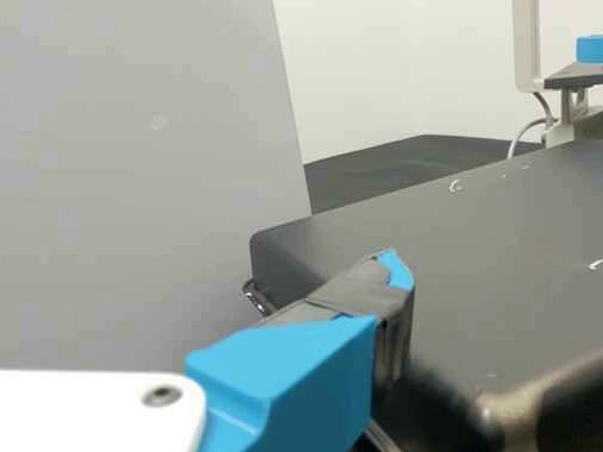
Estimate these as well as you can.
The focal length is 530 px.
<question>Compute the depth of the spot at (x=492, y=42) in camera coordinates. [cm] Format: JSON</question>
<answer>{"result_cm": 117}</answer>
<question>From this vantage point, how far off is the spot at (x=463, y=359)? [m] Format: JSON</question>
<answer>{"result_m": 0.21}</answer>
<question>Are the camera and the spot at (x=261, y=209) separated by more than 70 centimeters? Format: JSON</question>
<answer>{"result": false}</answer>
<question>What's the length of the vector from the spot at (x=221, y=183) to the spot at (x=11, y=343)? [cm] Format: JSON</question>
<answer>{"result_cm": 18}</answer>
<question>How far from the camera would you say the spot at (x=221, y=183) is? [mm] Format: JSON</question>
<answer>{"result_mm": 423}</answer>
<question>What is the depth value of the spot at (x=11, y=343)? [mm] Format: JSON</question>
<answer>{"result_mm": 369}</answer>
